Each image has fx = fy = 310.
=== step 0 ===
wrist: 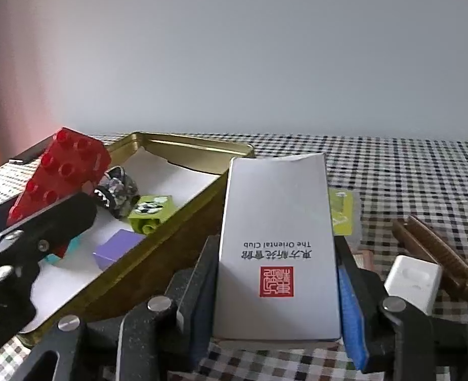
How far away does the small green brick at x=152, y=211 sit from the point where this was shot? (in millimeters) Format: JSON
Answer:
{"estimate_mm": 251}
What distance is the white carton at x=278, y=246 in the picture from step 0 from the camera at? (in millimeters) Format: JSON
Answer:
{"estimate_mm": 99}
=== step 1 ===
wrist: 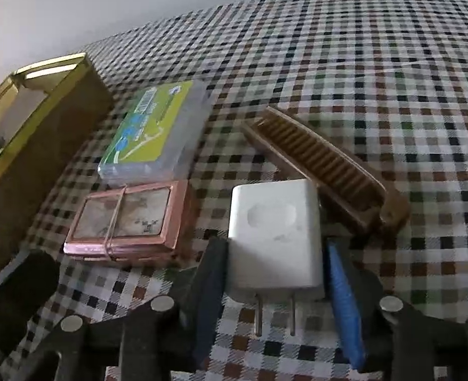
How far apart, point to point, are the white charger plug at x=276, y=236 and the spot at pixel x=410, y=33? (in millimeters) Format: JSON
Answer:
{"estimate_mm": 207}
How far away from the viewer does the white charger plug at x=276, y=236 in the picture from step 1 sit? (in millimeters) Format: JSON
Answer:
{"estimate_mm": 111}
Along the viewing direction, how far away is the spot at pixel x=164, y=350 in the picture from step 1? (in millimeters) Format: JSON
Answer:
{"estimate_mm": 67}
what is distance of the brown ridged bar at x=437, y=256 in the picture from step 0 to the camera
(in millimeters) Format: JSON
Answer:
{"estimate_mm": 186}
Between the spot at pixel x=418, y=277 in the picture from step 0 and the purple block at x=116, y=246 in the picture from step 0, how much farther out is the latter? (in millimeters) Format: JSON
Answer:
{"estimate_mm": 61}
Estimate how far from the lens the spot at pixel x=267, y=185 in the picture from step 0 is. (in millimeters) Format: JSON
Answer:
{"estimate_mm": 115}
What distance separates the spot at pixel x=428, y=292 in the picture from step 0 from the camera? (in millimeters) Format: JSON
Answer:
{"estimate_mm": 156}
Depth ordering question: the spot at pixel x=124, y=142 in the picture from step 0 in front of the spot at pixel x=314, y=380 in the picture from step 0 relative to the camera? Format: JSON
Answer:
{"estimate": false}
